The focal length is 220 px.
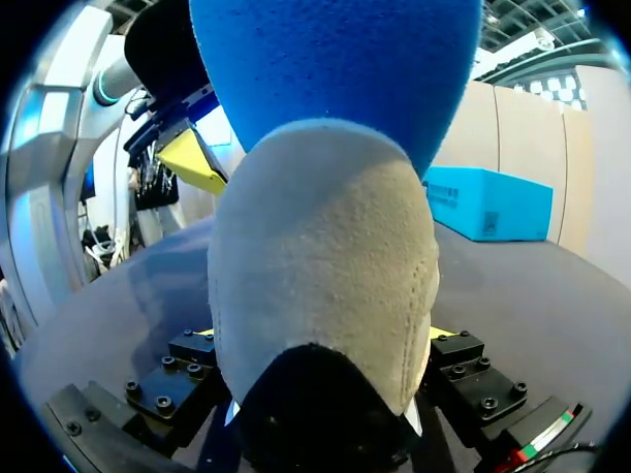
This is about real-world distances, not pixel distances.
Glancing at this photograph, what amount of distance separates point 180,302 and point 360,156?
216mm

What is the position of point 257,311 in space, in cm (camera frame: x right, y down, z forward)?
(-1.6, 2.0, 5.4)

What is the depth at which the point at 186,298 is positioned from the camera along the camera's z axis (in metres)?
0.189

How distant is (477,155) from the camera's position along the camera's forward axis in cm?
141.7

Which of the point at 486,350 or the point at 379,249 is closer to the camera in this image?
the point at 379,249

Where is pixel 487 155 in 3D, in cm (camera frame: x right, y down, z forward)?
(151.1, -74.0, 137.8)

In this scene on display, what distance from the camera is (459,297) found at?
0.581ft

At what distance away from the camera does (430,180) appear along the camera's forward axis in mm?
517

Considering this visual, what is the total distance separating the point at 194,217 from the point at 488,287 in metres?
2.346

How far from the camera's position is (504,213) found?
1.023 feet

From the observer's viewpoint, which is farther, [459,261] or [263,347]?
[459,261]

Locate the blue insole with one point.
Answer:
(323, 62)

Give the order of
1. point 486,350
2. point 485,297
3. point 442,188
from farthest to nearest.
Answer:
point 442,188
point 485,297
point 486,350

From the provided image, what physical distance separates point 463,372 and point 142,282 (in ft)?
1.052

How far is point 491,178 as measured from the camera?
0.966 feet

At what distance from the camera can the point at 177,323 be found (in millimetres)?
150

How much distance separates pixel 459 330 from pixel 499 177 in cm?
34.0

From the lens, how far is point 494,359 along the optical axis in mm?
95
